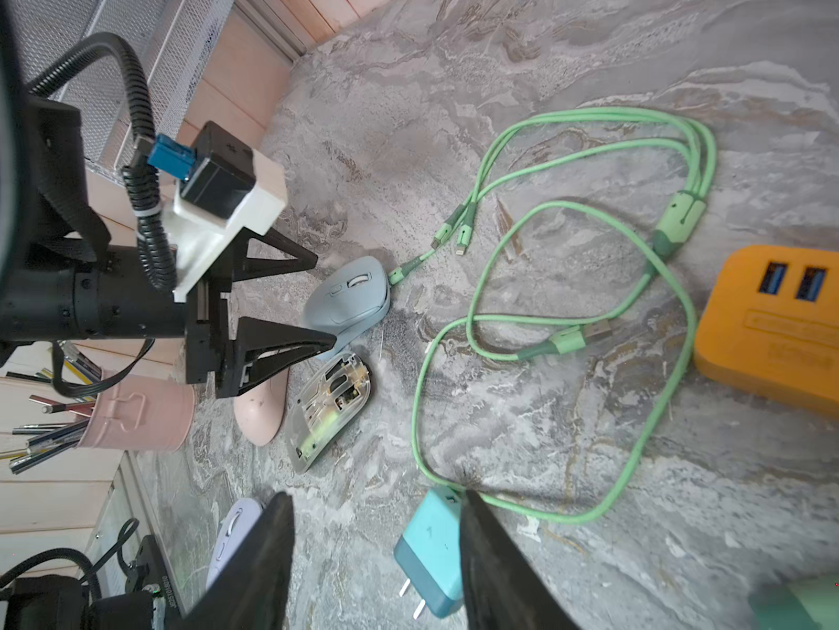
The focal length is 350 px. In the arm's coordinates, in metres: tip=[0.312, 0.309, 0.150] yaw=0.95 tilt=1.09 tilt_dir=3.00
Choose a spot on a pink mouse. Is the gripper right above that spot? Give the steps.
Pink mouse: pixel (260, 405)
Where the gripper would land: (548, 502)
Gap right in the picture ≈ -0.245 m
Gap up in the picture ≈ 0.072 m
Picture right, in the arm's axes = (cos(yaw), sin(yaw)) = (cos(0.95), sin(0.95)) = (0.582, 0.813)
Picture up, in the arm's axes = (-sin(yaw), cos(yaw)) = (-0.813, 0.582)
Move = gap right × picture right + gap up × picture up = -0.245 × (0.582, 0.813) + 0.072 × (-0.813, 0.582) = (-0.201, -0.157) m
New position = tip + move = (0.312, 0.309) + (-0.201, -0.157) = (0.111, 0.152) m
Length of the move = √((-0.201)² + (-0.157)²) = 0.255 m
Lined up (within 0.02 m)? 0.255 ≥ 0.02, so no
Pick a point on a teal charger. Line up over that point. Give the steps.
Teal charger: pixel (428, 554)
Where the gripper would land: (548, 502)
Gap right in the picture ≈ -0.059 m
Gap up in the picture ≈ -0.025 m
Picture right, in the arm's axes = (cos(yaw), sin(yaw)) = (cos(0.95), sin(0.95)) = (0.582, 0.813)
Picture up, in the arm's axes = (-sin(yaw), cos(yaw)) = (-0.813, 0.582)
Move = gap right × picture right + gap up × picture up = -0.059 × (0.582, 0.813) + (-0.025) × (-0.813, 0.582) = (-0.014, -0.063) m
New position = tip + move = (0.312, 0.309) + (-0.014, -0.063) = (0.298, 0.246) m
Length of the move = √((-0.014)² + (-0.063)²) = 0.065 m
Lined up already (within 0.02 m)? 0.065 ≥ 0.02, so no
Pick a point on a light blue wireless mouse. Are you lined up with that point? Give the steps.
Light blue wireless mouse: pixel (347, 305)
Where the gripper would land: (548, 502)
Gap right in the picture ≈ -0.131 m
Gap up in the picture ≈ 0.139 m
Picture right, in the arm's axes = (cos(yaw), sin(yaw)) = (cos(0.95), sin(0.95)) = (0.582, 0.813)
Picture up, in the arm's axes = (-sin(yaw), cos(yaw)) = (-0.813, 0.582)
Move = gap right × picture right + gap up × picture up = -0.131 × (0.582, 0.813) + 0.139 × (-0.813, 0.582) = (-0.189, -0.026) m
New position = tip + move = (0.312, 0.309) + (-0.189, -0.026) = (0.123, 0.283) m
Length of the move = √((-0.189)² + (-0.026)²) = 0.191 m
Lined up (within 0.02 m)? 0.191 ≥ 0.02, so no
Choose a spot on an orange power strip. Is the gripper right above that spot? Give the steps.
Orange power strip: pixel (784, 307)
Where the gripper would land: (548, 502)
Gap right in the picture ≈ 0.107 m
Gap up in the picture ≈ 0.064 m
Picture right, in the arm's axes = (cos(yaw), sin(yaw)) = (cos(0.95), sin(0.95)) = (0.582, 0.813)
Picture up, in the arm's axes = (-sin(yaw), cos(yaw)) = (-0.813, 0.582)
Move = gap right × picture right + gap up × picture up = 0.107 × (0.582, 0.813) + 0.064 × (-0.813, 0.582) = (0.010, 0.124) m
New position = tip + move = (0.312, 0.309) + (0.010, 0.124) = (0.322, 0.433) m
Length of the move = √(0.010² + 0.124²) = 0.124 m
Lined up (within 0.02 m)? 0.124 ≥ 0.02, so no
